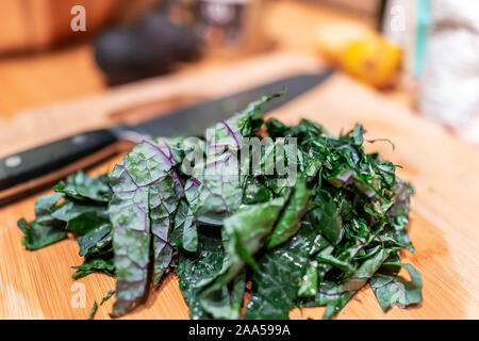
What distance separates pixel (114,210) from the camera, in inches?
About 13.5 inches from the camera.
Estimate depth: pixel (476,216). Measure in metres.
Looks like 0.417 metres.
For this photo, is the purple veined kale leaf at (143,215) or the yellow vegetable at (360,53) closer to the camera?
The purple veined kale leaf is nearer.
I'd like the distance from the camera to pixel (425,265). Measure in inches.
Around 14.7 inches.
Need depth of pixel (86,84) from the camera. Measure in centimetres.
Depth: 64.6 centimetres.
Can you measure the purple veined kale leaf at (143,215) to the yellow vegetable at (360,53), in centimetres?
Around 36.3 centimetres.
